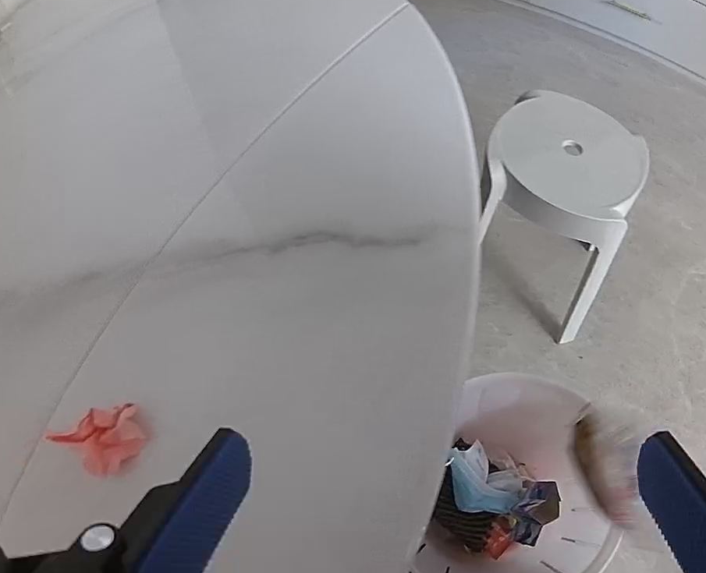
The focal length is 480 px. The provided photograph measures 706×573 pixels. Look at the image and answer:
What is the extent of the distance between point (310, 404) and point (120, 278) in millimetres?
169

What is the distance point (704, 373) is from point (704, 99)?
3.737 feet

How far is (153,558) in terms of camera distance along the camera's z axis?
6.9cm

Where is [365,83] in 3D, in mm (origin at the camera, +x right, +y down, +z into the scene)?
(5, -169, 376)

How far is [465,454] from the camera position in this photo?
1.813 feet

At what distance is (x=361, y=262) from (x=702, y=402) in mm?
1056

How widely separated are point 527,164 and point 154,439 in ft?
2.215

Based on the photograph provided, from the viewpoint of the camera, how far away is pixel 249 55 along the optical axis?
41.6 centimetres

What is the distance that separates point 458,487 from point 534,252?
75.6cm

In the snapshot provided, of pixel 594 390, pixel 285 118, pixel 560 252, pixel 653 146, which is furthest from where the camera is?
pixel 653 146

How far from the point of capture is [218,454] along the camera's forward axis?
101 millimetres

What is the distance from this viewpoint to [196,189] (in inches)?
13.53

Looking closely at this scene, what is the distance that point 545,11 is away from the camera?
1.603 metres

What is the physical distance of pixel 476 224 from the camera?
30.2 centimetres

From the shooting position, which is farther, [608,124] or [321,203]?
[608,124]

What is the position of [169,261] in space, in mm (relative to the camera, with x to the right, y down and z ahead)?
(-128, -18, 317)

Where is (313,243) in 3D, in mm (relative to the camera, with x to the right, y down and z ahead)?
(-25, -27, 308)

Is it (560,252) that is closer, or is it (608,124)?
(608,124)

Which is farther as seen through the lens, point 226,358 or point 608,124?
point 608,124

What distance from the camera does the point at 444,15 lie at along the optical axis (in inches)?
65.16

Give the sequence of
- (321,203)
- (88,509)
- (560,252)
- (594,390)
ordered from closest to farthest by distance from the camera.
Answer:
(88,509) < (321,203) < (594,390) < (560,252)

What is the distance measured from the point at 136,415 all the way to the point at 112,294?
91 millimetres

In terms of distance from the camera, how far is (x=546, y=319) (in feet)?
3.456
